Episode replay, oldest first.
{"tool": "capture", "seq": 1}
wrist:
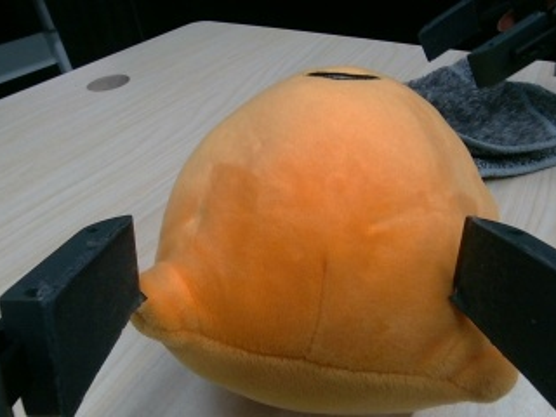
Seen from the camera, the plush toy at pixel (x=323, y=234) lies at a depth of 9 centimeters.
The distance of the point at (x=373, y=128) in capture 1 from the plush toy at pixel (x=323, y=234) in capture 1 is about 3 centimeters.
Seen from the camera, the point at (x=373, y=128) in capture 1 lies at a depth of 9 centimeters.
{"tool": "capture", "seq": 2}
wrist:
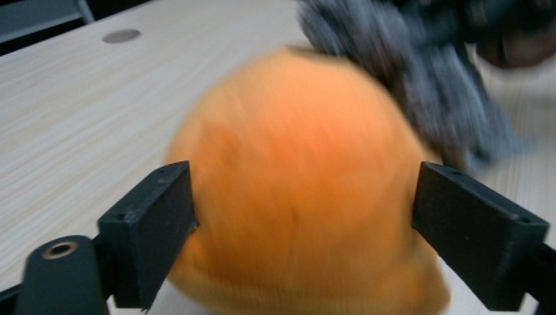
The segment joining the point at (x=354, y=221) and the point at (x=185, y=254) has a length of 6 centimeters.
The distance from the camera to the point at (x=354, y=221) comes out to 9 centimeters.
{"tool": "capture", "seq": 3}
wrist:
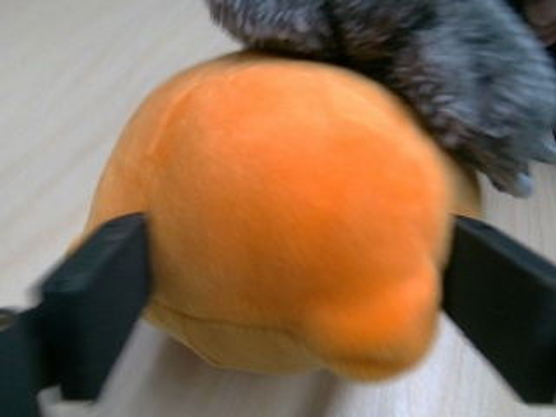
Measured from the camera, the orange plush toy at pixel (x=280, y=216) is 7 centimeters away.
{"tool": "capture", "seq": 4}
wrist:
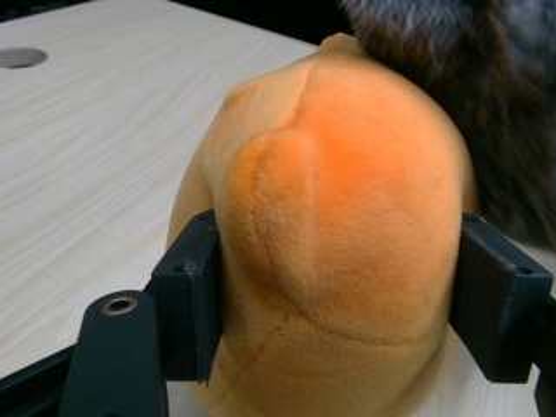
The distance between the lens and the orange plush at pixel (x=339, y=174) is 8 centimeters.
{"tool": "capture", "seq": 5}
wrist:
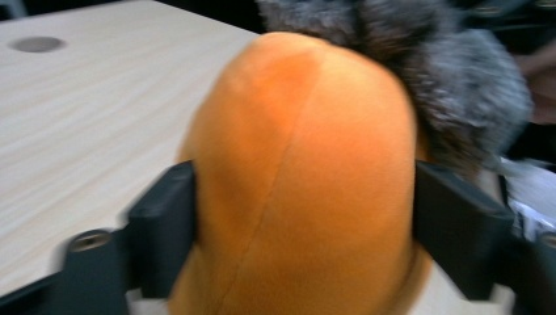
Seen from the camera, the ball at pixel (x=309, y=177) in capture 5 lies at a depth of 7 centimeters.
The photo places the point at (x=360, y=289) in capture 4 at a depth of 8 centimeters.
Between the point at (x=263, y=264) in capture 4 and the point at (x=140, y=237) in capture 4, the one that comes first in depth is the point at (x=263, y=264) in capture 4.
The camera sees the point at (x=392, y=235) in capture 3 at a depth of 7 centimeters.
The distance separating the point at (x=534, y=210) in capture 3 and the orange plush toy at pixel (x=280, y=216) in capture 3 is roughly 22 centimeters.
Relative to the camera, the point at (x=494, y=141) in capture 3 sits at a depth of 10 centimeters.
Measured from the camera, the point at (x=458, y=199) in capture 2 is 8 centimeters away.
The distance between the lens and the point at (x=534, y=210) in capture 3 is 23 centimeters.
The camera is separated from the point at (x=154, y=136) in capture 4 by 31 centimeters.
